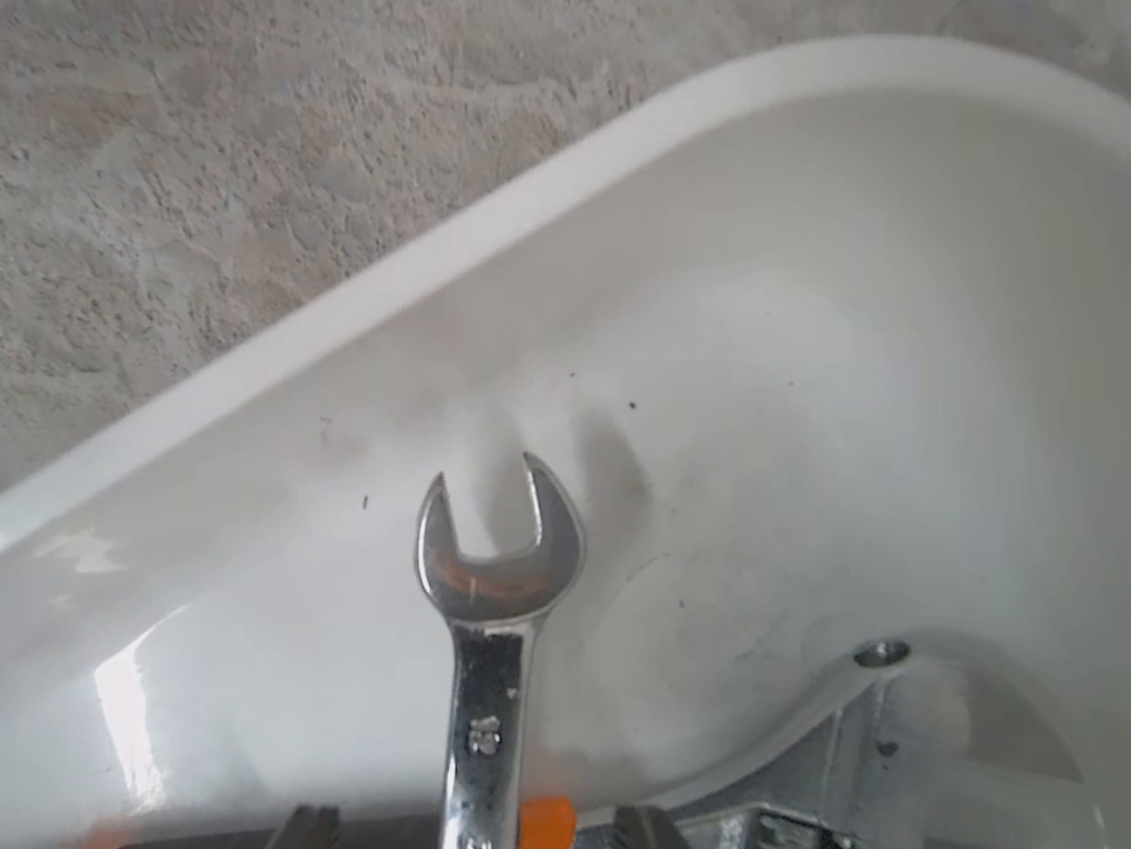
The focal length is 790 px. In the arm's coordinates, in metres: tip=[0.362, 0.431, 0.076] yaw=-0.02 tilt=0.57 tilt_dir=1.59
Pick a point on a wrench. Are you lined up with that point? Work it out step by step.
Wrench: pixel (496, 597)
Spot straight below the gripper: (494, 719)
Gap right in the image ≈ 0.000 m
Gap up in the image ≈ 0.019 m
Image right, in the arm's axes = (cos(yaw), sin(yaw)) = (cos(-0.02), sin(-0.02)) = (1.000, -0.020)
Image up, in the arm's axes = (-sin(yaw), cos(yaw)) = (0.020, 1.000)
Move = gap right × image right + gap up × image up = 0.000 × (1.000, -0.020) + 0.019 × (0.020, 1.000) = (0.000, 0.019) m
New position = tip + move = (0.362, 0.431) + (0.000, 0.019) = (0.362, 0.450) m
Distance to move = √(0.000² + 0.019²) = 0.019 m
Lined up (within 0.02 m)? 0.019 < 0.02, so yes
